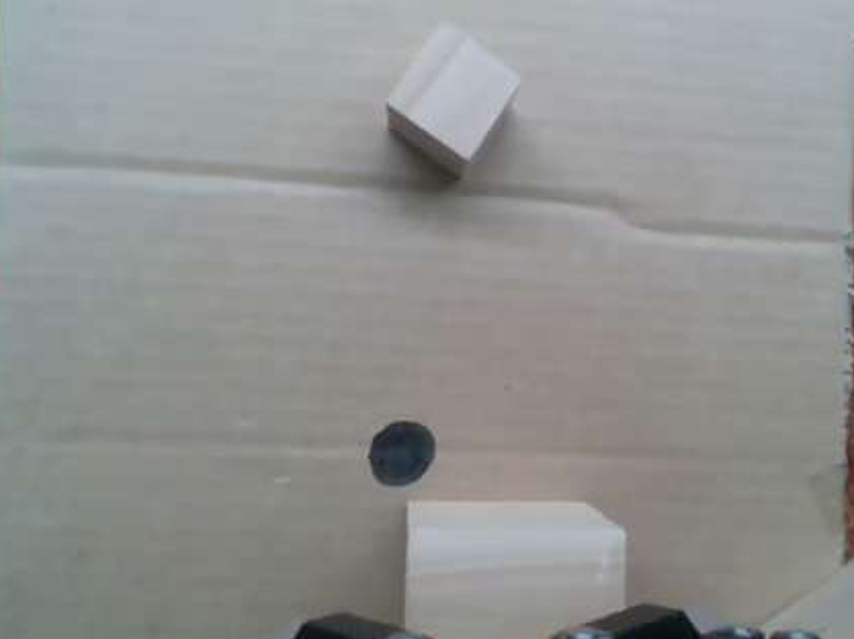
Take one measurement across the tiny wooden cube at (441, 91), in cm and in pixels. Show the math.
True size ~ 3.0 cm
Edge pixels: (409, 70), (494, 127)
Size in the image = sqrt((494 - 409)**2 + (127 - 70)**2) = 102 px
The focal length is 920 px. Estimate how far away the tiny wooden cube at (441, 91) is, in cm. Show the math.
Distance from the camera = focal length * true size / size in the image = 920 * 3.0 / 102 = 27.1 cm
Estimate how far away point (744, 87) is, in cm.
32.3
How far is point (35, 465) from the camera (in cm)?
29.7
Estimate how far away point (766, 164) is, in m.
0.324
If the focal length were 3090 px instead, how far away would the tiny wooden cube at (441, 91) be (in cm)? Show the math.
Distance from the camera = focal length * true size / size in the image = 3090 * 3.0 / 102 = 90.9 cm
